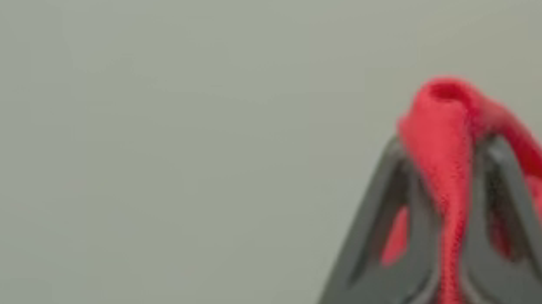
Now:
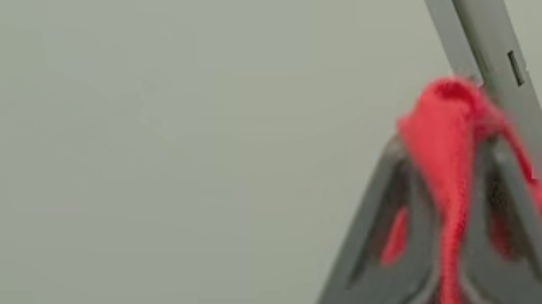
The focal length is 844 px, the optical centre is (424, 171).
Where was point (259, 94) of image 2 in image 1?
[354, 5]
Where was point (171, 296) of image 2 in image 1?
[261, 212]
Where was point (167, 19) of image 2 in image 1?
out of view
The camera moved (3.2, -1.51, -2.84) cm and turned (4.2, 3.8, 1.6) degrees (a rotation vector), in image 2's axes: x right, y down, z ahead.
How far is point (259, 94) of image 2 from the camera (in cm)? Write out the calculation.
In image 1: (354, 5)
Lens distortion: small
Corrected for the turn = (354, 5) rotated by (-4.2, -3.8, -1.6) degrees = (295, 70)
Parallax in x = 295 - 259 = 36 px
Pixels from centre = 295 - 424 = -129 px
Depth = (focal length × move right - pixels from centre × move ahead) / parallax = (844 × 3.2 - (-129) × (-2.84)) / 36 = (2700.8 - 366.36) / 36 = 2334.44 / 36 = 64.8 cm
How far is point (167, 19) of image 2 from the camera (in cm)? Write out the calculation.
In image 1: out of view, so can't triangulate
Estimated depth ≈ 60.4 cm
